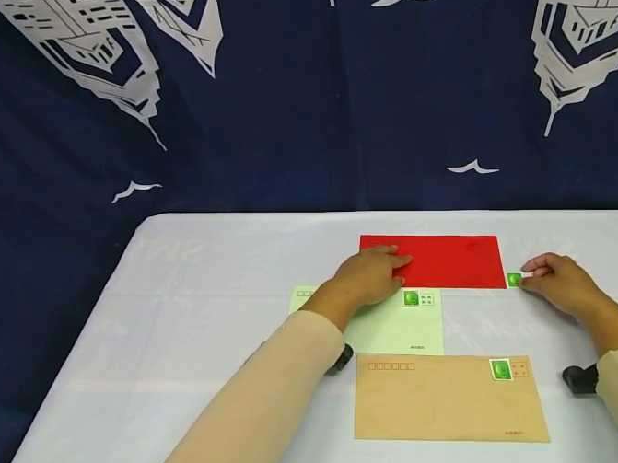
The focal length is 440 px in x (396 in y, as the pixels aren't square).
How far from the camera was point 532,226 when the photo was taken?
0.688 meters

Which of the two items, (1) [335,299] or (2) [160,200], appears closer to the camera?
(1) [335,299]

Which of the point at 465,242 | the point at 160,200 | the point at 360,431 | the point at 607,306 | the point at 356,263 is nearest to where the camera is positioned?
the point at 607,306

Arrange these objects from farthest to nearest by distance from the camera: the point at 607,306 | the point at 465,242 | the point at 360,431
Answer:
the point at 465,242 > the point at 360,431 > the point at 607,306

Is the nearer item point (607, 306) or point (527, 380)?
point (607, 306)

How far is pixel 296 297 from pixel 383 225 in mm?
196

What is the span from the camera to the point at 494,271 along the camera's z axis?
638 millimetres

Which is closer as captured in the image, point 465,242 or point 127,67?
point 127,67

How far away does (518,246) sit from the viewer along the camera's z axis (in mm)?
662

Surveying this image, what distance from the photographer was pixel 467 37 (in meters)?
0.484

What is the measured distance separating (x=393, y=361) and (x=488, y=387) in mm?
121

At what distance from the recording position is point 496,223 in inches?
27.74

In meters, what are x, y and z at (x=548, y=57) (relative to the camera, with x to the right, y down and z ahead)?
(0.286, -0.232, 0.485)

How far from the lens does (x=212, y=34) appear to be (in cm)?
47.9

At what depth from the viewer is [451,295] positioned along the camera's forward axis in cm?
61.7

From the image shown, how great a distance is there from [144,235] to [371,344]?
0.455m

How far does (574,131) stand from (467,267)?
26.5cm

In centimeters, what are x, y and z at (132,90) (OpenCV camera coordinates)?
(-22.3, -20.0, 57.8)

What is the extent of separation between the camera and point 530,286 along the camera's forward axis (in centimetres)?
59.0

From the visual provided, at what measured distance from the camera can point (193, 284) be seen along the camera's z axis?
2.312ft

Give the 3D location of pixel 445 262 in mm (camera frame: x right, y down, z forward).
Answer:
(210, 54, 662)

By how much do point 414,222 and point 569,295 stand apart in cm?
27.9

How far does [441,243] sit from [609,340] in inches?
11.37
